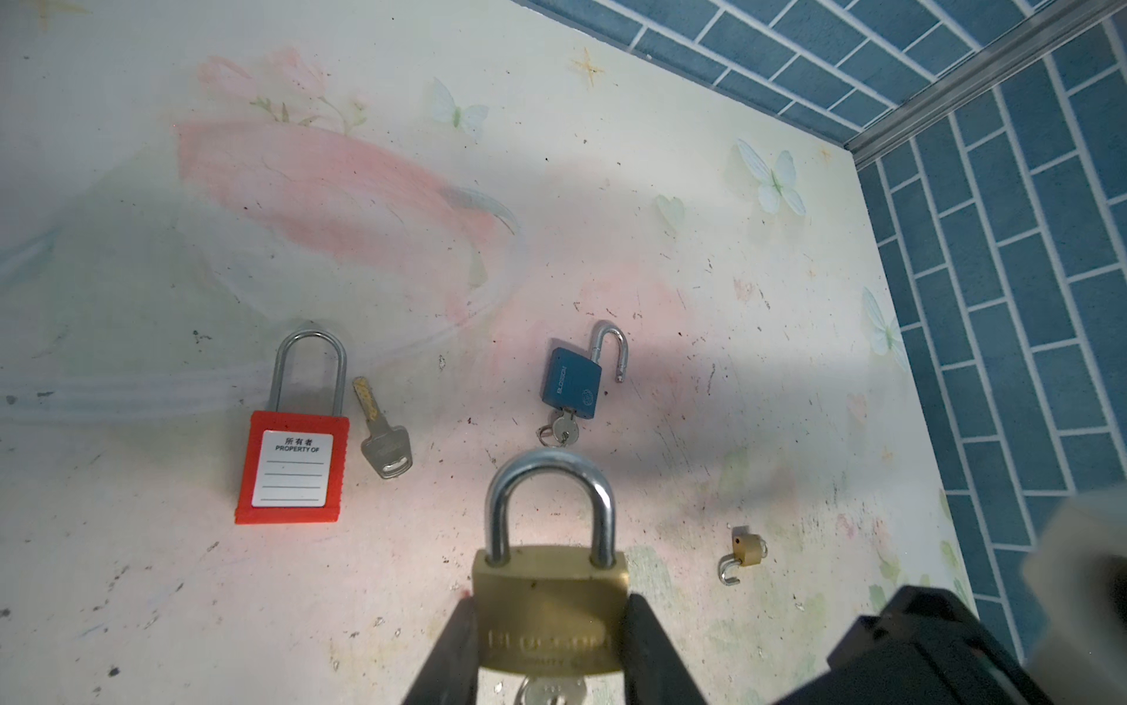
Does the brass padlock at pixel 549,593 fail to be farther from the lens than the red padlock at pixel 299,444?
yes
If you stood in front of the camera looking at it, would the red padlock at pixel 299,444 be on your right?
yes
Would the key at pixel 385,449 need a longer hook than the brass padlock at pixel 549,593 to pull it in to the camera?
yes
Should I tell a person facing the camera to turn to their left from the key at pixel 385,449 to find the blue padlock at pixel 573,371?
yes
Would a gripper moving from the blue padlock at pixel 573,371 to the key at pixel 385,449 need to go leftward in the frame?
yes
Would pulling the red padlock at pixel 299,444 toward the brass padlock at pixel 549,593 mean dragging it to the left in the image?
no
